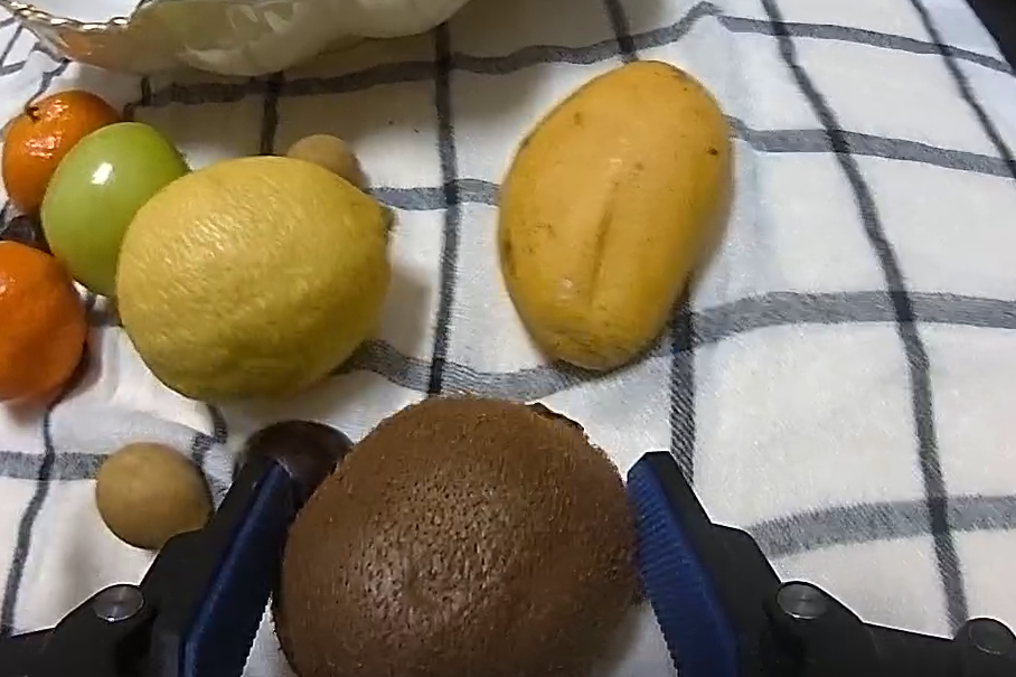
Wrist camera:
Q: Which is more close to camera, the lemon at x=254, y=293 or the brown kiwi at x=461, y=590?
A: The brown kiwi is nearer.
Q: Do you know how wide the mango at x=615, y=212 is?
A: It measures about 4.8 cm.
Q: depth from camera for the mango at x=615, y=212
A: The mango at x=615, y=212 sits about 14.2 cm away.
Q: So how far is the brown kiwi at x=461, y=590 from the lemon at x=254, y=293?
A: About 7.1 cm.
